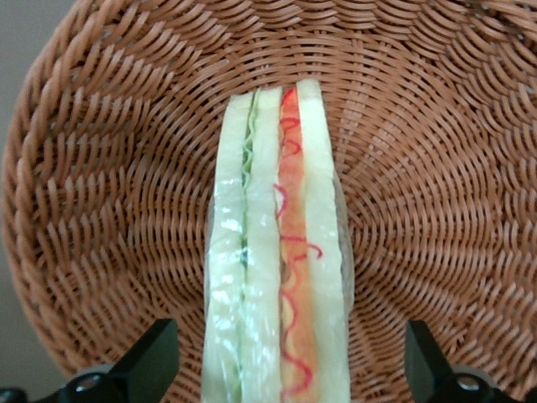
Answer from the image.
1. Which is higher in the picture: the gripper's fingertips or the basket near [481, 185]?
the basket near [481, 185]
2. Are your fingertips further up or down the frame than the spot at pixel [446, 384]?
up
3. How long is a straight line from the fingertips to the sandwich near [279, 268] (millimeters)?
36 mm
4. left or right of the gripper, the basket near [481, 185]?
right
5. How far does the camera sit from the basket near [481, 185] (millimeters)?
223 mm
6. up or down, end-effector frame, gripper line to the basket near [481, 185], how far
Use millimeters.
up 51 mm
